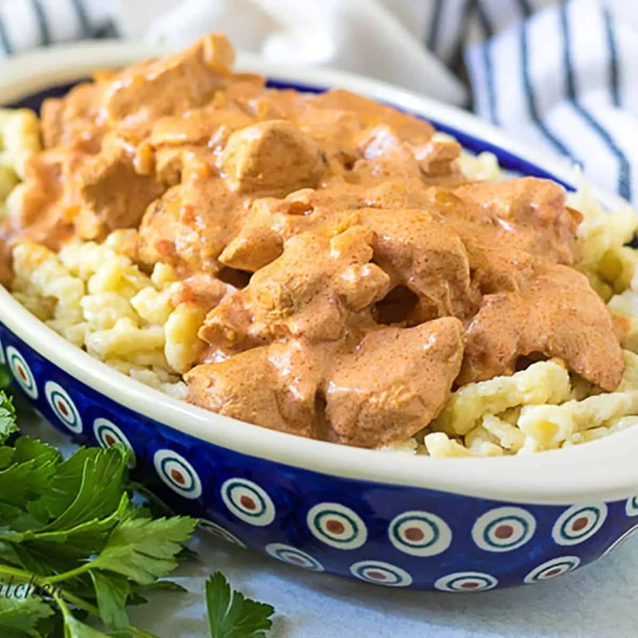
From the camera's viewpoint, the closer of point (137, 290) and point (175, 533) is point (175, 533).
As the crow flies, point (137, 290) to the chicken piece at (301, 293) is 7.3 centimetres.
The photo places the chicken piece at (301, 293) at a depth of 43.3 centimetres.
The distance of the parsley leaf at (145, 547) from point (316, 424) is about 5.8 centimetres.
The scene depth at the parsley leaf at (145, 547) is 41.4 centimetres.
